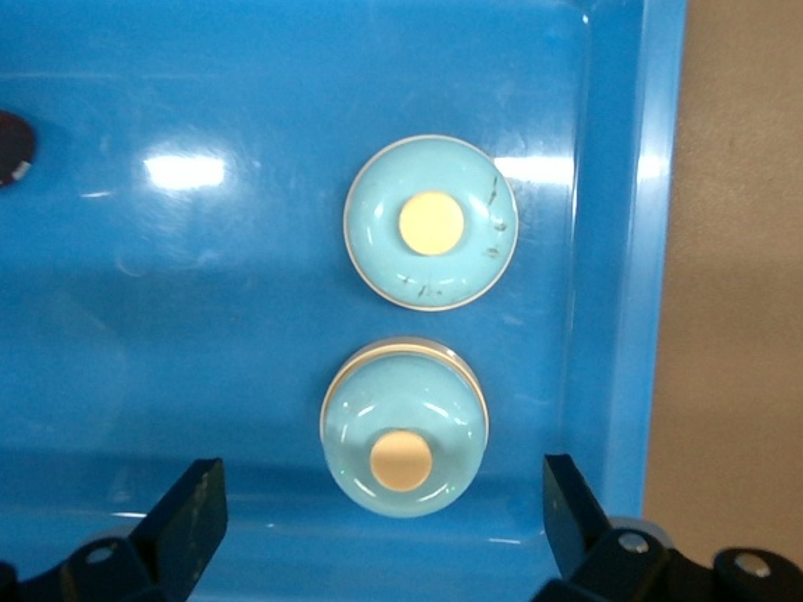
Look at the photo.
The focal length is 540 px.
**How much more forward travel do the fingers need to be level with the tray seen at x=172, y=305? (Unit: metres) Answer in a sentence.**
The remaining forward travel before the fingers are even with the tray is 0.057 m.

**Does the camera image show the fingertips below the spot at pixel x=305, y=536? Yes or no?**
No.

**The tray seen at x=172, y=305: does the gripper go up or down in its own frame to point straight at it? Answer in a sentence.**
In gripper coordinates, the vertical direction toward the tray seen at x=172, y=305 is up.

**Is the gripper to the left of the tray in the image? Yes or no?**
No

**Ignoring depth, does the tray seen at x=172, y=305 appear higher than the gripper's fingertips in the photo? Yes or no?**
Yes.

